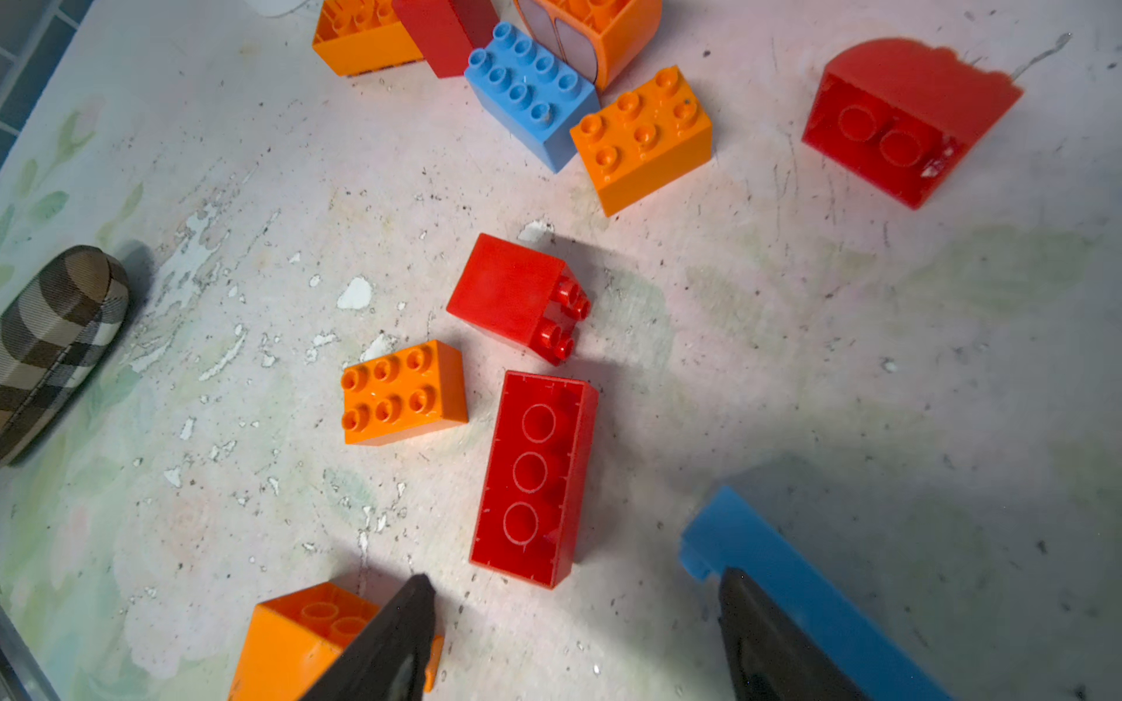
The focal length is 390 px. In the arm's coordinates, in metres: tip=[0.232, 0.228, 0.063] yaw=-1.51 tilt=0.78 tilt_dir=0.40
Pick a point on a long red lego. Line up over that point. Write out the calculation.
Long red lego: pixel (534, 479)
Going straight down, the gripper lands at: (613, 550)
Error right in the picture ≈ -0.024 m
Error up in the picture ≈ 0.023 m
Picture right, in the arm's axes = (cos(yaw), sin(yaw)) = (cos(-1.51), sin(-1.51)) = (0.061, -0.998)
Picture up, in the arm's axes = (-sin(yaw), cos(yaw)) = (0.998, 0.061)
Move = error right × picture right + error up × picture up = -0.024 × (0.061, -0.998) + 0.023 × (0.998, 0.061) = (0.021, 0.025) m
Goal = tip + move = (0.232, 0.228) + (0.021, 0.025) = (0.253, 0.253) m
Length of the move = √(0.021² + 0.025²) = 0.033 m
Lined up already (within 0.02 m)? 0.033 ≥ 0.02, so no
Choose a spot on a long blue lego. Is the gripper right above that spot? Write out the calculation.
Long blue lego: pixel (807, 594)
Going straight down, the gripper lands at: (613, 550)
Error right in the picture ≈ 0.056 m
Error up in the picture ≈ -0.001 m
Picture right, in the arm's axes = (cos(yaw), sin(yaw)) = (cos(-1.51), sin(-1.51)) = (0.061, -0.998)
Picture up, in the arm's axes = (-sin(yaw), cos(yaw)) = (0.998, 0.061)
Move = error right × picture right + error up × picture up = 0.056 × (0.061, -0.998) + (-0.001) × (0.998, 0.061) = (0.002, -0.056) m
Goal = tip + move = (0.232, 0.228) + (0.002, -0.056) = (0.234, 0.172) m
Length of the move = √(0.002² + (-0.056)²) = 0.056 m
Lined up (within 0.02 m)? 0.056 ≥ 0.02, so no
